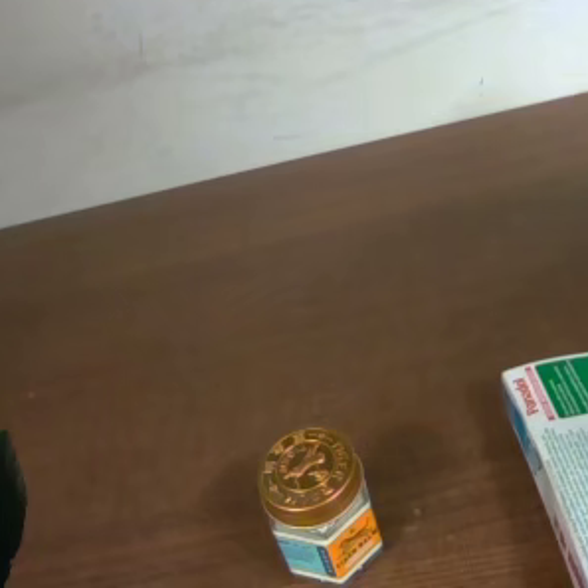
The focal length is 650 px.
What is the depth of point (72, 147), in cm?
62.5
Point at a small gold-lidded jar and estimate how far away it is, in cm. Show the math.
Location: (311, 488)
Edge pixels: (269, 520), (367, 494)
Apparent size = √((367 − 269)² + (520 − 494)²) = 101 px
Physical size ≈ 3.8 cm
Depth = focal length × physical size / apparent size = 650 × 3.8 / 101 = 24.5 cm
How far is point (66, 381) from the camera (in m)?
0.41
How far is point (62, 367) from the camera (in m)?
0.43
